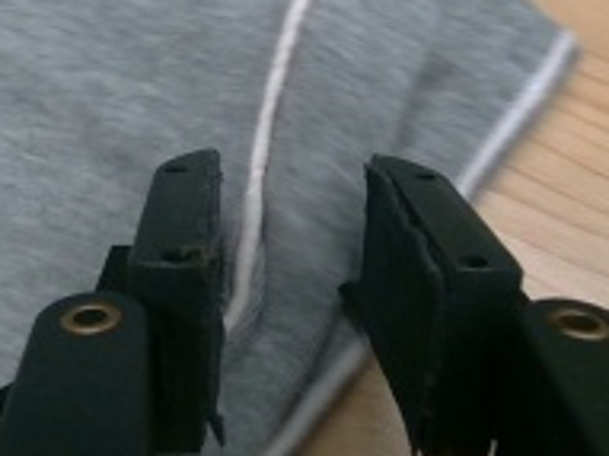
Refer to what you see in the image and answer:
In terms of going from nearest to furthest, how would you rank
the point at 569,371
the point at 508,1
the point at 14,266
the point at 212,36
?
the point at 569,371
the point at 14,266
the point at 212,36
the point at 508,1

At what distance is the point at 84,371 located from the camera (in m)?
0.061

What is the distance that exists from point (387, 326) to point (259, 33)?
5.6cm

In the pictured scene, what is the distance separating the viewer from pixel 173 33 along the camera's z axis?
11.3cm

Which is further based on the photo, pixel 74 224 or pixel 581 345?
pixel 74 224

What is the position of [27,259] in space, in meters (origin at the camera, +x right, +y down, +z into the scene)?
(-0.039, 0.004, 0.093)

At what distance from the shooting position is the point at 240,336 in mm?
94

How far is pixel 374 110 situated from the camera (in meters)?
0.110

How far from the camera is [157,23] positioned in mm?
113

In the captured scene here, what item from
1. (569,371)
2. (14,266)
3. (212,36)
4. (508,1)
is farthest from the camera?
(508,1)

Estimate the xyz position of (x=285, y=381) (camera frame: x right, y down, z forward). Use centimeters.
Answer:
(-0.3, 2.2, 10.3)

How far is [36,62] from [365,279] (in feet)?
0.203

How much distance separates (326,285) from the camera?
9.8 cm

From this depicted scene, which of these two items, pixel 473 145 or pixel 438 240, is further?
pixel 473 145

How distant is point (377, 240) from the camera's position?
0.092m

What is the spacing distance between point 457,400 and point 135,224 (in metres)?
0.048

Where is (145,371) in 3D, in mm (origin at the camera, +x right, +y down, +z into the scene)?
(-14, 13, 62)

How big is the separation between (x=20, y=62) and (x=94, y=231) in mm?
33

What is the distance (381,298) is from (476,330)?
1.8cm

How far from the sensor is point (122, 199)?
9.8cm

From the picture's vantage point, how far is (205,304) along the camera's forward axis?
0.240 ft

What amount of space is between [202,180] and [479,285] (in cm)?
3.7

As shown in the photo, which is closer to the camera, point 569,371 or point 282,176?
point 569,371
